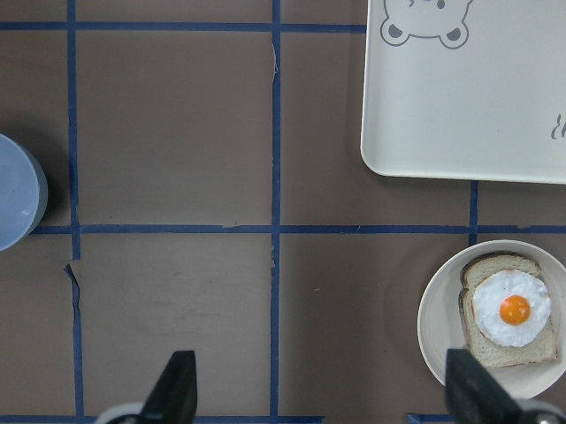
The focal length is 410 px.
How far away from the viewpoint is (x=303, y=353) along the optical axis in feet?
1.651

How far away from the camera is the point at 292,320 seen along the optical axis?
0.500 meters

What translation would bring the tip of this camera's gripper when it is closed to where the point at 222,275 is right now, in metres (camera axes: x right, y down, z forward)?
(-0.088, 0.017, 0.335)

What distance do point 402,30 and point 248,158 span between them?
23.6cm

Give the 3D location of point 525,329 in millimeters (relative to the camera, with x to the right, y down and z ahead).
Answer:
(280, 136, 477)

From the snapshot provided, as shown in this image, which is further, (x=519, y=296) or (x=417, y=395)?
(x=417, y=395)

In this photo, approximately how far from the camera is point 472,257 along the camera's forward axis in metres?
0.488

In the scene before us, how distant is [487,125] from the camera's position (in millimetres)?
489

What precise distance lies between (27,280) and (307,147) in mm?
371

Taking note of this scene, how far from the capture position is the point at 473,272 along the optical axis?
483 mm

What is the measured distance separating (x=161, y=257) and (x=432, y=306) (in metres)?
0.330

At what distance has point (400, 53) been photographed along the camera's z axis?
0.482 meters

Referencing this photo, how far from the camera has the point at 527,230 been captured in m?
0.500

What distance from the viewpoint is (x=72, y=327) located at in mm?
495

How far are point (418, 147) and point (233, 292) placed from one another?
0.925ft

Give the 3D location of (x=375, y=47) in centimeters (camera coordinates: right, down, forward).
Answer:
(10.6, -19.6, 48.1)

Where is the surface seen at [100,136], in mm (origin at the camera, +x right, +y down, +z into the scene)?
(-218, -91, 483)

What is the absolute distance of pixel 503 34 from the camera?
0.483 m

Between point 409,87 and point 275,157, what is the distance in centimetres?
17.9

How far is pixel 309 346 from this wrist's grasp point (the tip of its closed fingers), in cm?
35.9

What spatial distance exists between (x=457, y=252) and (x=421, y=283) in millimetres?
58

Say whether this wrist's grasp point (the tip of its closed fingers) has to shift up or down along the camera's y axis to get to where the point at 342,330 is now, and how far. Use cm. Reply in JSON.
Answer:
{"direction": "down", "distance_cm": 8.6}

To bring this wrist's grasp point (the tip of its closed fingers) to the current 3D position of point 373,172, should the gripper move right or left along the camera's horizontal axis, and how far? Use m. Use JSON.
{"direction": "right", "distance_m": 0.093}
